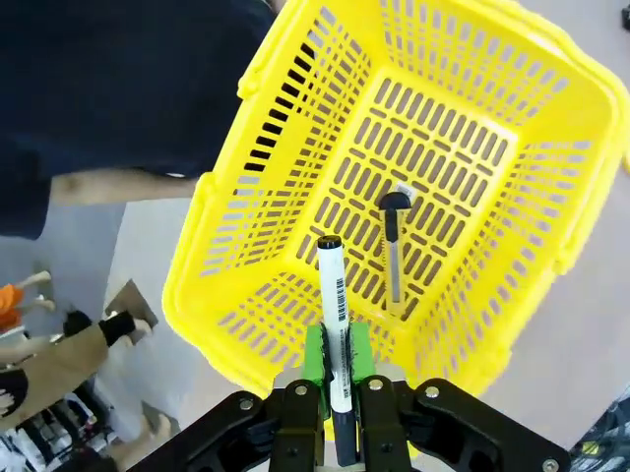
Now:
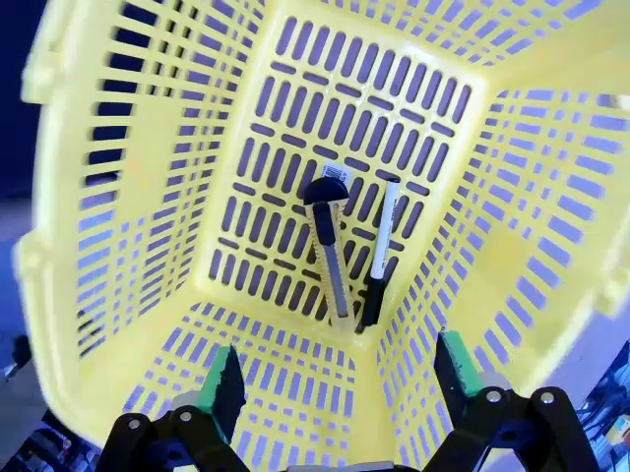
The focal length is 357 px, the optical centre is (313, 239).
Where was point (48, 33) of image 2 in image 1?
[257, 63]
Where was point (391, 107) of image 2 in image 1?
[449, 149]
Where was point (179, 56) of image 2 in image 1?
[317, 93]
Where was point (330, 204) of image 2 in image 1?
[397, 211]
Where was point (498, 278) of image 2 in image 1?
[502, 264]
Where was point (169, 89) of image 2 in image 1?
[307, 112]
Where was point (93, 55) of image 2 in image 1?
[275, 81]
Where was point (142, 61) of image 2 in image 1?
[298, 91]
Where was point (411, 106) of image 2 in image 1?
[463, 151]
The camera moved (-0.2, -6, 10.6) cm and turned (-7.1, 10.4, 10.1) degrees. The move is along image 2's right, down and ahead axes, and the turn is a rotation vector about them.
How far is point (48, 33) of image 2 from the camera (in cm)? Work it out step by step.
Match in image 1: (257, 63)
Lens distortion: too large to triangulate
Depth by eye: about 9.3 cm
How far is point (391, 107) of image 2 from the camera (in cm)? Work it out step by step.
Match in image 1: (449, 149)
Lens distortion: too large to triangulate
Depth by eye: about 26.8 cm
